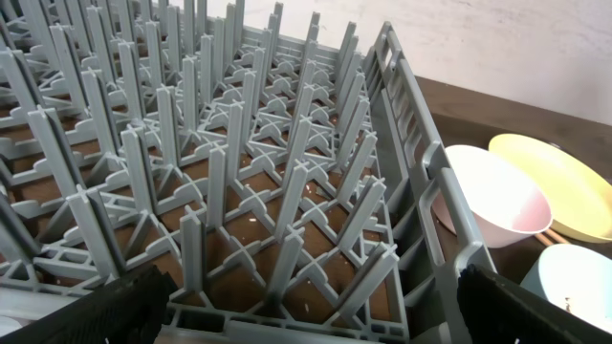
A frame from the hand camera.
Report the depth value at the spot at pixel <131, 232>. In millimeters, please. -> 222
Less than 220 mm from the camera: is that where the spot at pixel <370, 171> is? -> No
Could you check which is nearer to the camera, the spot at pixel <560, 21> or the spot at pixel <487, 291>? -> spot at pixel <487, 291>
